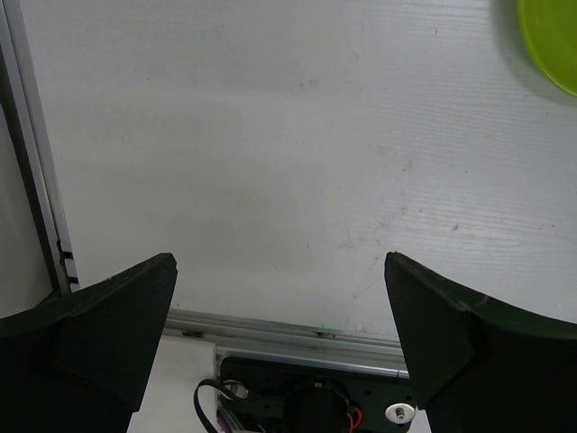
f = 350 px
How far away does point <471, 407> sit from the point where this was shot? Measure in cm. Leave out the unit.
7.7
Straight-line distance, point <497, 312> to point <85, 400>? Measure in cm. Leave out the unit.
10.0
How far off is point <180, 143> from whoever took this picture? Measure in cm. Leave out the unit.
26.9
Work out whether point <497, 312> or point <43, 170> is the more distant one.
point <43, 170>
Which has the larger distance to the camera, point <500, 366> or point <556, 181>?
point <556, 181>
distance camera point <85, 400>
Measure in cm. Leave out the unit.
8.4
